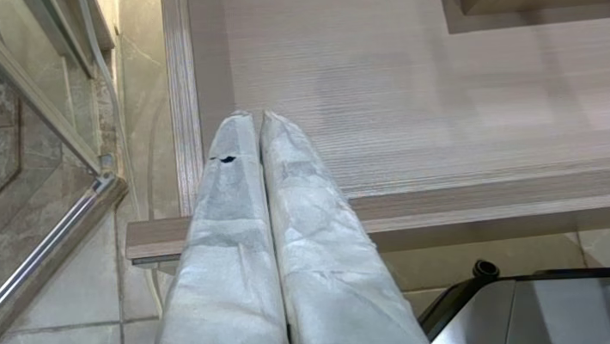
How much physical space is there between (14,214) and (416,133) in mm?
445

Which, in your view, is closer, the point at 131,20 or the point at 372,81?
the point at 372,81

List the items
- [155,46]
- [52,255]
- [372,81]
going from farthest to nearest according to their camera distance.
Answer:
[155,46] → [52,255] → [372,81]

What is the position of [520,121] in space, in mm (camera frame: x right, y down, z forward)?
(172, -41, 500)

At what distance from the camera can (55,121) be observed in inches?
18.01

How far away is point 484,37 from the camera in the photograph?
51.4cm

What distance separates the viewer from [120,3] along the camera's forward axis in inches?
28.37

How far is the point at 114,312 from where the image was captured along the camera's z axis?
0.62 meters

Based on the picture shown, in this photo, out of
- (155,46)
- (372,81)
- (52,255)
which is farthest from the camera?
(155,46)

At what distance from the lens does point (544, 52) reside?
520 millimetres

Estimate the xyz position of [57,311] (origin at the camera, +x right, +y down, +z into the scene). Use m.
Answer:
(-0.284, 0.161, 0.606)

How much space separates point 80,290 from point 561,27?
552mm

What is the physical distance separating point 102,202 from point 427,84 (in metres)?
0.38

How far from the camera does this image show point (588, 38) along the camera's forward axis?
0.53 m

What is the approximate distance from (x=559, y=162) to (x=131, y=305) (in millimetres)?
452

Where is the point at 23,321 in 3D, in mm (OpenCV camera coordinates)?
(-320, 171, 595)

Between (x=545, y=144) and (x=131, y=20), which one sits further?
(x=131, y=20)

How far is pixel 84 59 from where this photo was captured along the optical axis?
60.5 centimetres

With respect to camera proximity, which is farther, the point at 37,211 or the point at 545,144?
the point at 37,211

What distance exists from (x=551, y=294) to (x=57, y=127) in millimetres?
429

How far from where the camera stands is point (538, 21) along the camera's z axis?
52.6cm

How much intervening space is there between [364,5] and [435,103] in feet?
0.34

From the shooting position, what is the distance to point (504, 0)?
499mm
